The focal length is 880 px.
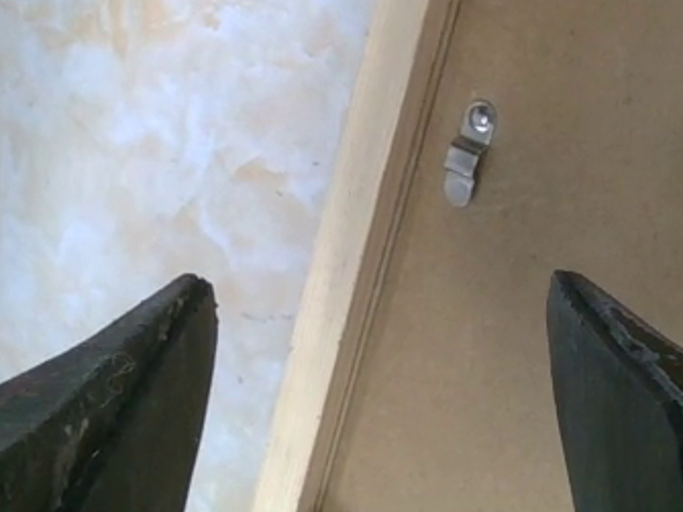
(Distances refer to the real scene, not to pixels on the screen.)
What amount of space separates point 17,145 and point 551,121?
225mm

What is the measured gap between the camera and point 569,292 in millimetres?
136

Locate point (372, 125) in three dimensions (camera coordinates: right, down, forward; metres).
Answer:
(0.007, -0.029, 0.193)

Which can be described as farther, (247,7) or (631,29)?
(247,7)

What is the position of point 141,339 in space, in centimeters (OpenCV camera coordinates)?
(-2.5, 1.0, 11.5)

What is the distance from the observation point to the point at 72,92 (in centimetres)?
30.3

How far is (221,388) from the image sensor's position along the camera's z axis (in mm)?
271

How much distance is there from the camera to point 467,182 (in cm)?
18.9

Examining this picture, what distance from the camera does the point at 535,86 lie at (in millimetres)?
176

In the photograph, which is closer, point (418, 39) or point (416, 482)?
point (418, 39)

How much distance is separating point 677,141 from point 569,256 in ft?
0.106

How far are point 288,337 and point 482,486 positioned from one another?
0.074 meters

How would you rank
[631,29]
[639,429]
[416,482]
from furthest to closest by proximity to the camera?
1. [416,482]
2. [631,29]
3. [639,429]

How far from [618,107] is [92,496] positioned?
11.8cm

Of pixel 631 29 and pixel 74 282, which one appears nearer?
pixel 631 29

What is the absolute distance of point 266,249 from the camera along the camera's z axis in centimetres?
25.0

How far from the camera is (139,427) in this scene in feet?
0.355

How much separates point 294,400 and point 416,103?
0.265ft

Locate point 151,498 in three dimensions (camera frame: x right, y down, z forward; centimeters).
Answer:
(-2.3, 3.0, 11.5)

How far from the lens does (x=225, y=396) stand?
0.271 m

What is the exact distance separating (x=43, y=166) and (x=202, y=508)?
5.19 inches

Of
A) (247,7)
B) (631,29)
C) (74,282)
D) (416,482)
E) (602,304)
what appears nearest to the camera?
(602,304)

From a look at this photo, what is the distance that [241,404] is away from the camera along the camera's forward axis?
0.267 metres
